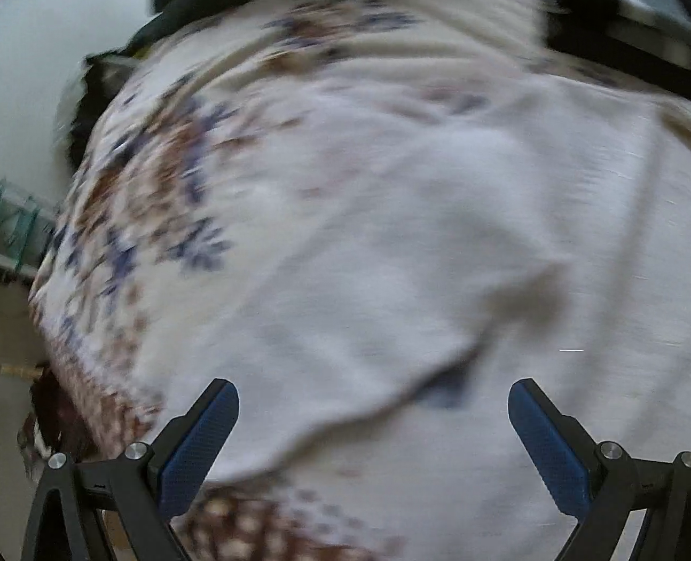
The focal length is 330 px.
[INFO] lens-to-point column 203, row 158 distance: 13 inches
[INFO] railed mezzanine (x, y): railed mezzanine not found
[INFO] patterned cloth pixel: column 156, row 179
